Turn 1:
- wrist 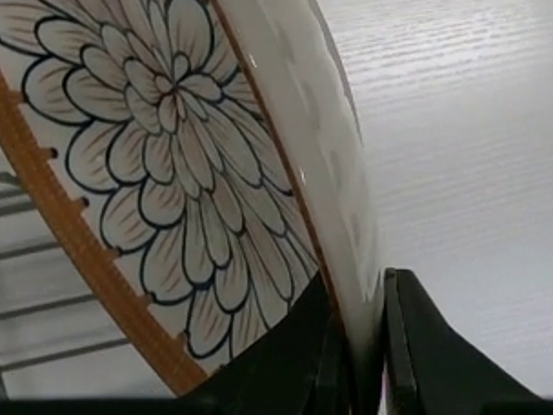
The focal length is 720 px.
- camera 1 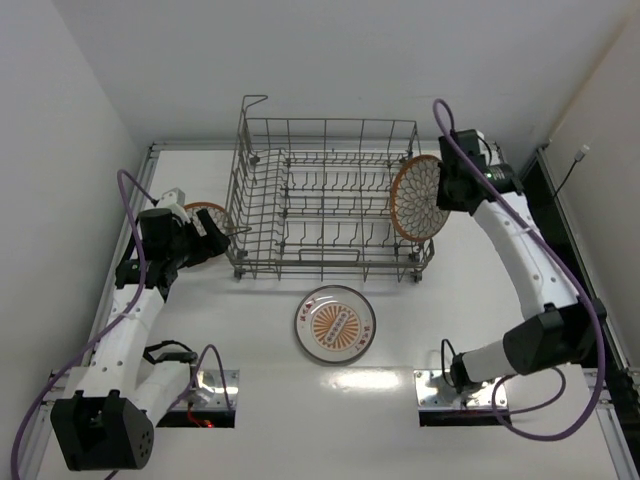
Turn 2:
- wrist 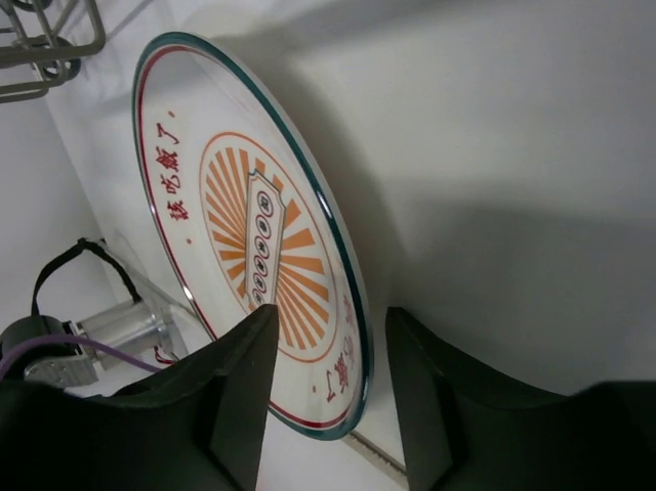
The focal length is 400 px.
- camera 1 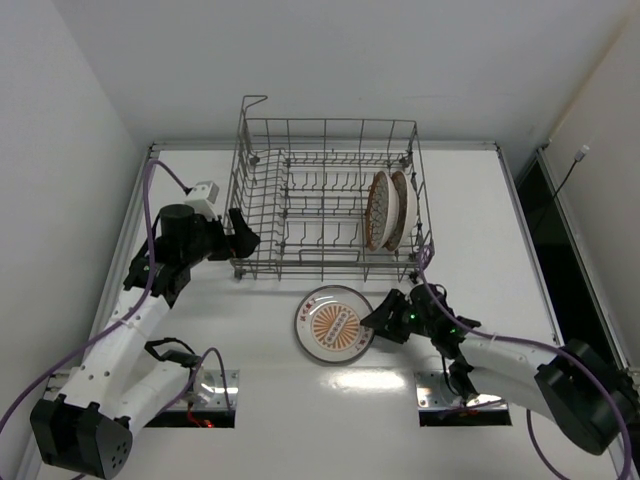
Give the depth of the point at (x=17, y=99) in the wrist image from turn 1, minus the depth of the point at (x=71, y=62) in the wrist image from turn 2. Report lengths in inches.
-3.2
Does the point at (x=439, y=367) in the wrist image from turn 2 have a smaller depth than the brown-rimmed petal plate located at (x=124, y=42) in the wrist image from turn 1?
yes
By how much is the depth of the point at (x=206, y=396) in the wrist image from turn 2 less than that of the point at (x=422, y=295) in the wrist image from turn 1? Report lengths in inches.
2.0
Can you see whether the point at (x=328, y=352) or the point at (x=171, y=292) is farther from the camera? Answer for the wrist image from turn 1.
point at (x=171, y=292)
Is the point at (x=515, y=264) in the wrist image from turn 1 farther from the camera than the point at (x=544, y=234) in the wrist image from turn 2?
yes
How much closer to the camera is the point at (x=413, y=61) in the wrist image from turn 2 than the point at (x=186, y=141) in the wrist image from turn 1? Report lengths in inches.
4.8
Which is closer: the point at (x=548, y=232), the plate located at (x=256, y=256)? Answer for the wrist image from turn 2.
point at (x=548, y=232)
